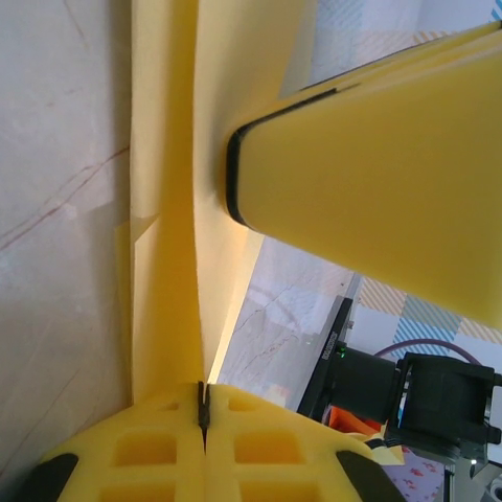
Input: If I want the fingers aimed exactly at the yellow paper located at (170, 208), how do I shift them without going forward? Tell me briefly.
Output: Just 0.2in to the left and 1.8in up.
